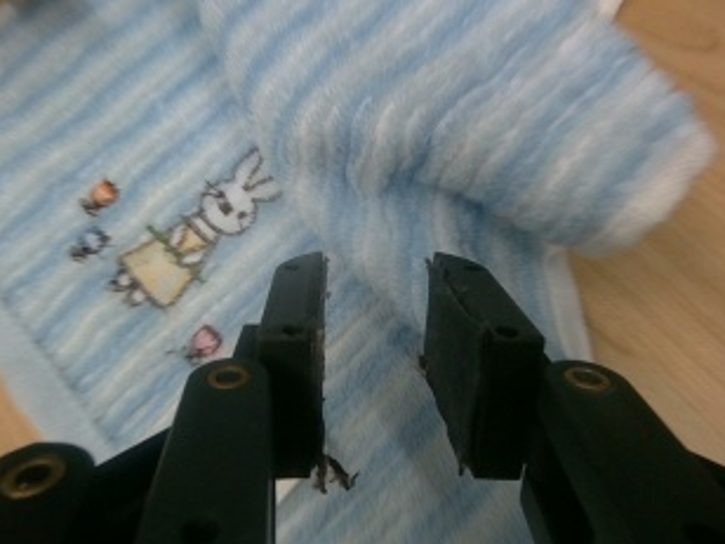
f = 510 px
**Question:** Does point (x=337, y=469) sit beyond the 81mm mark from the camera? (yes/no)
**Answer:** yes

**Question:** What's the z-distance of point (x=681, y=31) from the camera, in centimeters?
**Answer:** 17.0cm

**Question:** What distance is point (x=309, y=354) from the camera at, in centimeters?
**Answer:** 7.4cm

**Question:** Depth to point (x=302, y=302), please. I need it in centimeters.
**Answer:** 8.3cm

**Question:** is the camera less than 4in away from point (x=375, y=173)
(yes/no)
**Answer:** no

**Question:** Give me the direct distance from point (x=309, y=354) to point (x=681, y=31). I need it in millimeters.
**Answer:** 170mm

